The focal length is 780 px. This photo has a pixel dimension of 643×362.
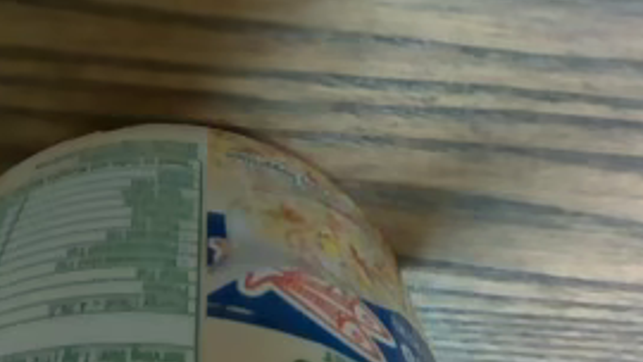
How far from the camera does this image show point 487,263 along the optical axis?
0.387 ft

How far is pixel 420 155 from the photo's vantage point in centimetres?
10.8

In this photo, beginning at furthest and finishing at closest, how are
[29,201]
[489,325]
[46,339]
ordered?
1. [489,325]
2. [29,201]
3. [46,339]

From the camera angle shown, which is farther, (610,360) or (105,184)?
(610,360)

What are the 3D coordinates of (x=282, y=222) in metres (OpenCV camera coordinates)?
(-0.005, 0.005, 0.088)

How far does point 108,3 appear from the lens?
9.1 cm

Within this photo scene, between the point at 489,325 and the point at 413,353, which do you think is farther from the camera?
the point at 489,325

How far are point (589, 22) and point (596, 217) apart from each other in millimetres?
29

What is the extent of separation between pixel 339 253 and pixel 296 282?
0.038 ft

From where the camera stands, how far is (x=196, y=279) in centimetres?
7.5

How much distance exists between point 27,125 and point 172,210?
0.094 ft

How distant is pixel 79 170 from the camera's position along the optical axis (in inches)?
3.55

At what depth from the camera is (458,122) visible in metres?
0.106

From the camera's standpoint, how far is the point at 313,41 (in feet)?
0.321

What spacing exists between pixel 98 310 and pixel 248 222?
21 millimetres

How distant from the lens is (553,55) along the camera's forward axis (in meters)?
0.104

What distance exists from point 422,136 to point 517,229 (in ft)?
0.069

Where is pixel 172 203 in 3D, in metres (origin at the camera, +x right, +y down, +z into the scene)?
(-0.016, 0.003, 0.084)

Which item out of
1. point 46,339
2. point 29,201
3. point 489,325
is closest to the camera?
point 46,339

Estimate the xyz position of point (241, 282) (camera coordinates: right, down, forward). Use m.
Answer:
(-0.008, 0.010, 0.076)

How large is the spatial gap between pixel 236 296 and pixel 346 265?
19mm

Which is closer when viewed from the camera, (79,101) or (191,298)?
(191,298)

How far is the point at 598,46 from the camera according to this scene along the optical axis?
104 millimetres
